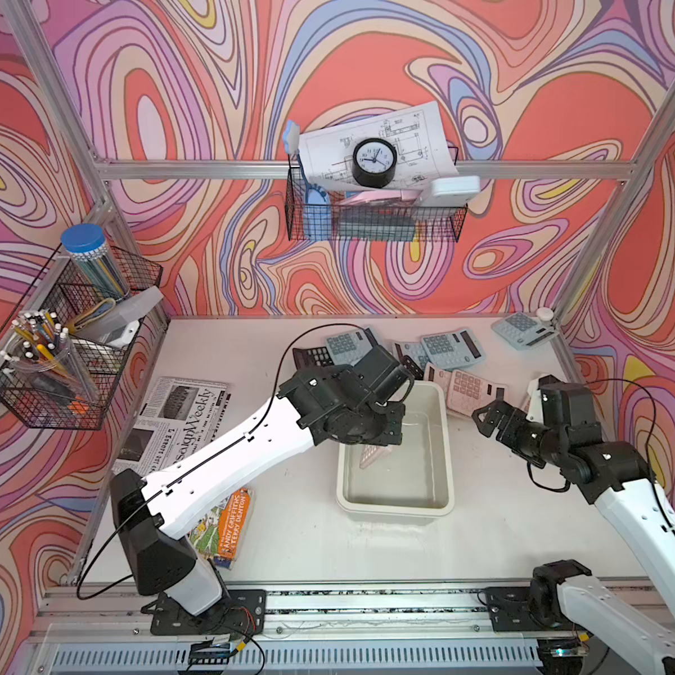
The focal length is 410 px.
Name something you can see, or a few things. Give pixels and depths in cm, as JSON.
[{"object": "black calculator face up", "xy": [310, 358], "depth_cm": 109.9}, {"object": "blue calculator far corner", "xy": [521, 331], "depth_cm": 116.7}, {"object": "blue calculator", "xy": [454, 350], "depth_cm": 111.0}]
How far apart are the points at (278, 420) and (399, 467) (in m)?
0.53
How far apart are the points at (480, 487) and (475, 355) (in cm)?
36.9
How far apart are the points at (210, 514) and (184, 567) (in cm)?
38.2
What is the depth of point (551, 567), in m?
0.69
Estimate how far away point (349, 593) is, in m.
0.78
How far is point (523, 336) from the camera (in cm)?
115.6
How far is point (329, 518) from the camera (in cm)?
85.6
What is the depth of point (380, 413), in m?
0.57
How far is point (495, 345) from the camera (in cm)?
116.4
